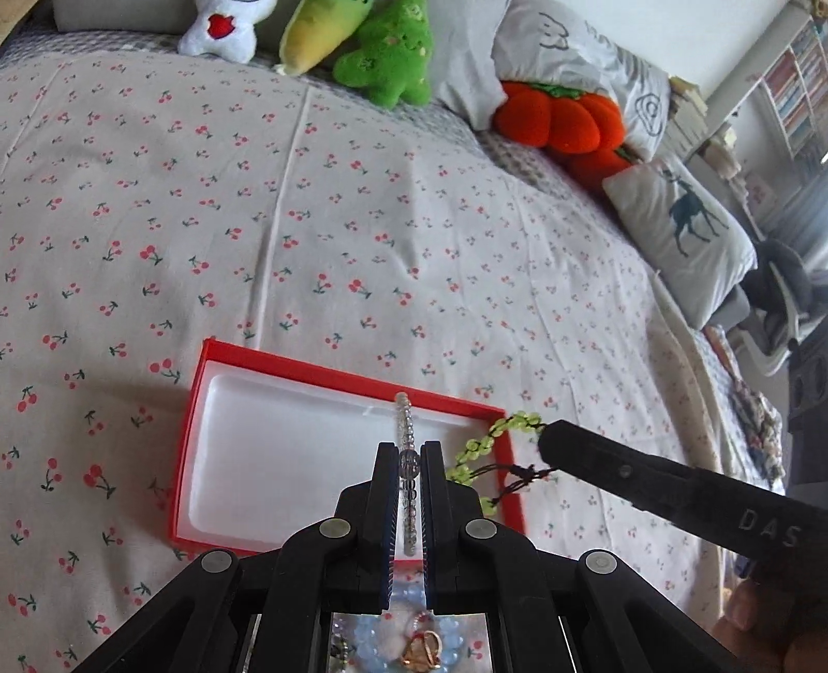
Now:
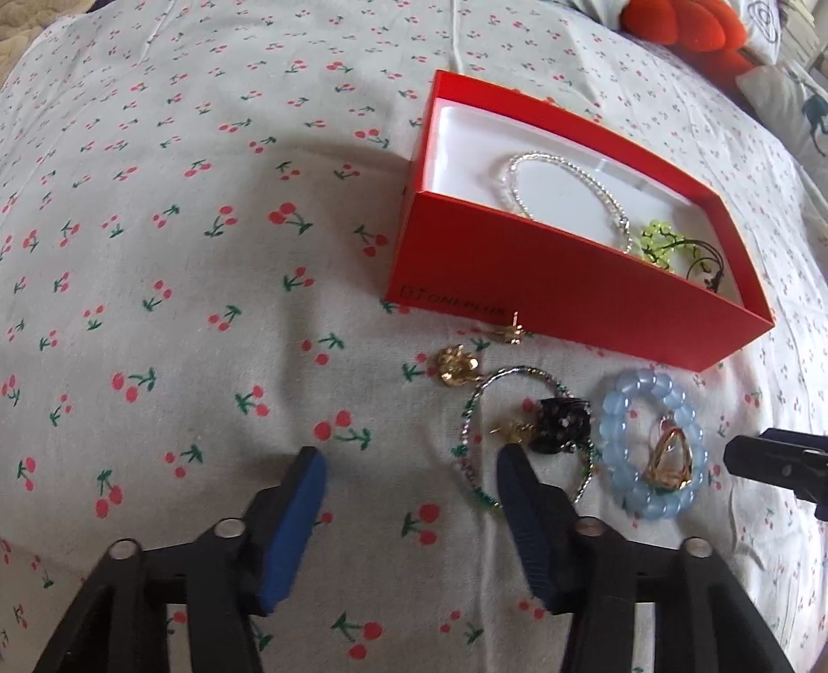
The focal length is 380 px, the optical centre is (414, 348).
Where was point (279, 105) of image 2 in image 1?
[92, 311]
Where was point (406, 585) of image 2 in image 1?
out of view
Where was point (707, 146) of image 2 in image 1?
[544, 283]
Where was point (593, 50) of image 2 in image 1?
[433, 190]
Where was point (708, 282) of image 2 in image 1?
hidden
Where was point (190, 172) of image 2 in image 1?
[21, 404]
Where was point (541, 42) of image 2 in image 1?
[375, 188]
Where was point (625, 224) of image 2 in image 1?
hidden
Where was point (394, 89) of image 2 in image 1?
[194, 293]
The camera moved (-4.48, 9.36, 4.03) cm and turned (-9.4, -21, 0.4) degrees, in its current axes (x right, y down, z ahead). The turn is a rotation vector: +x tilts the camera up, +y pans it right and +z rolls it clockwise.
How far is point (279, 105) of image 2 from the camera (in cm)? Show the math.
Match in image 1: (92, 311)
Lens distortion: too large to triangulate
Depth ≈ 18.4 cm
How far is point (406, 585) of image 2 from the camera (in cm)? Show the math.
Match in image 1: out of view, so can't triangulate
Depth ≈ 10.4 cm
